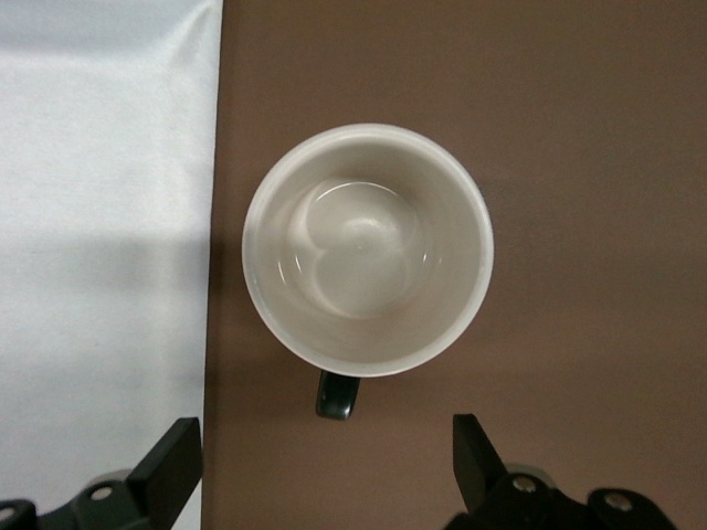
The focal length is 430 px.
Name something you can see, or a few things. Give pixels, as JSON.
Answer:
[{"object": "mug", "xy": [367, 248]}]

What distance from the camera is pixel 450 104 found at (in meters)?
0.23

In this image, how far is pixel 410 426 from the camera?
24.1 centimetres

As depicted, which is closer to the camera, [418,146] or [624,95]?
[418,146]

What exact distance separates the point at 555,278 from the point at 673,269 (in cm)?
6.9

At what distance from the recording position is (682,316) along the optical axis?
24.3 cm

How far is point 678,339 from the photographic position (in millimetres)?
243

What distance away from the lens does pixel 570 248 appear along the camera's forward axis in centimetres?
23.9

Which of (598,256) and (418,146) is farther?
(598,256)

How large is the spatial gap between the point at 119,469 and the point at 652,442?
0.30 meters

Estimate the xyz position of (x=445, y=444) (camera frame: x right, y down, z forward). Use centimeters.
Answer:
(5.1, 10.1, 24.2)

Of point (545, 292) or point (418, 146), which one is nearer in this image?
point (418, 146)

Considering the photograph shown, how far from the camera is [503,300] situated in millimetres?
239

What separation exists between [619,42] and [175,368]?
304 millimetres

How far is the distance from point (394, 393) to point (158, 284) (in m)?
0.14

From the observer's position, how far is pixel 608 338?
242 mm

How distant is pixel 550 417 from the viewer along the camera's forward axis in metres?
0.24

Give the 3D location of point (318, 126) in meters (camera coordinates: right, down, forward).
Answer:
(-0.020, -0.076, 0.230)
